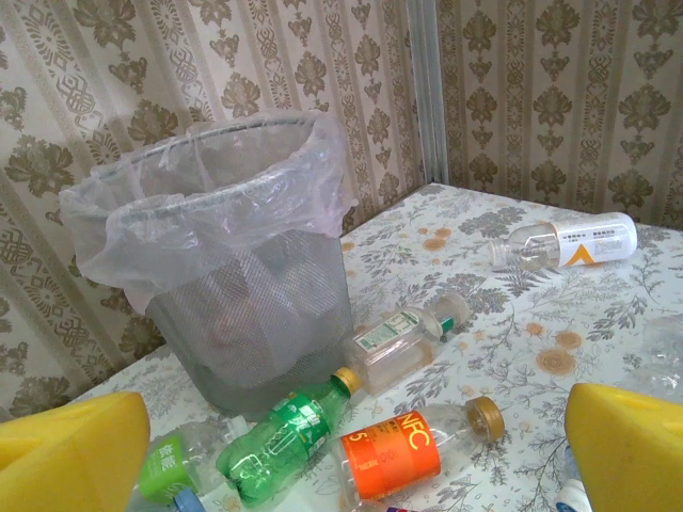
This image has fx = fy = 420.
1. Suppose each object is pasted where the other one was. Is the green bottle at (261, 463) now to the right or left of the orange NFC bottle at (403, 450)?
right
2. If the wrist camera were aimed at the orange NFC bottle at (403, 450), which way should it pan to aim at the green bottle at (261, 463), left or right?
left
